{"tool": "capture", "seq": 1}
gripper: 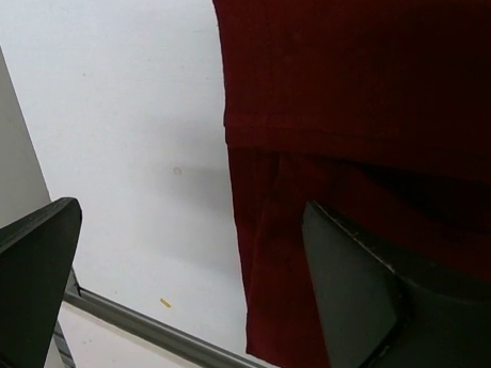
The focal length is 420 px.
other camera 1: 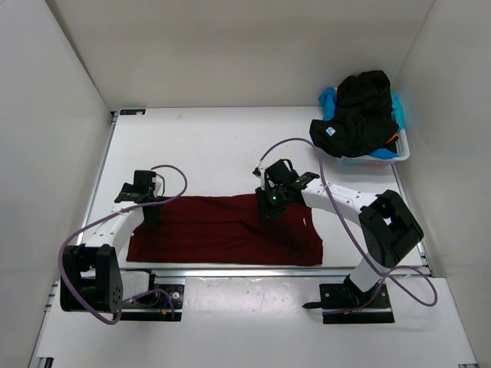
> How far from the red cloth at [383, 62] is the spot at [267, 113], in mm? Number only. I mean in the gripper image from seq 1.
45
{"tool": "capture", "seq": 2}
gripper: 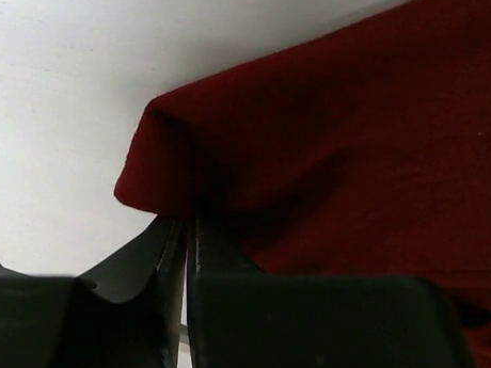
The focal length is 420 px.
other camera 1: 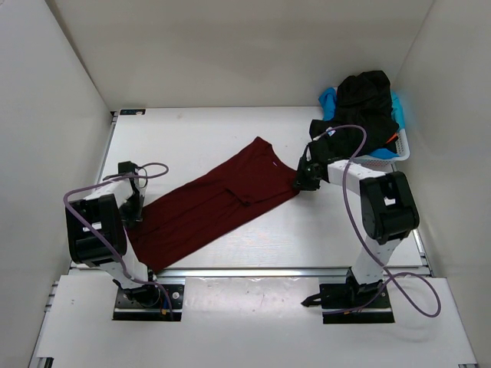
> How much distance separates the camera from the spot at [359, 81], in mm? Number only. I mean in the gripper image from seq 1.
141
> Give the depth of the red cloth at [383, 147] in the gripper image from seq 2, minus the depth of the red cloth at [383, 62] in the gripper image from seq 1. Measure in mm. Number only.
-26
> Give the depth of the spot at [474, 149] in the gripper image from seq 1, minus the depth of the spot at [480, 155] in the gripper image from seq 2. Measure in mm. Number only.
34
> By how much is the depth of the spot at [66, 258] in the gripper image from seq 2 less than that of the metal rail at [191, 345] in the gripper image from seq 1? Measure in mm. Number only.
60
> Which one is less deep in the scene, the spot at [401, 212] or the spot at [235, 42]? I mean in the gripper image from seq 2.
spot at [235, 42]
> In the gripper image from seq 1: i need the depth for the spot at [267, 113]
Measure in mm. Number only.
161
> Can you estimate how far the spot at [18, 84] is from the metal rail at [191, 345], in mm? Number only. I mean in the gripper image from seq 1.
205
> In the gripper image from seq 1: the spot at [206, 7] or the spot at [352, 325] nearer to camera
spot at [352, 325]
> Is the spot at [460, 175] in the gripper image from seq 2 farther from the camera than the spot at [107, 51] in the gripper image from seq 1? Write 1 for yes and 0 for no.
0
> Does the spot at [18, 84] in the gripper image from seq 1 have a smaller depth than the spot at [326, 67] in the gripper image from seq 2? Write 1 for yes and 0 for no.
0
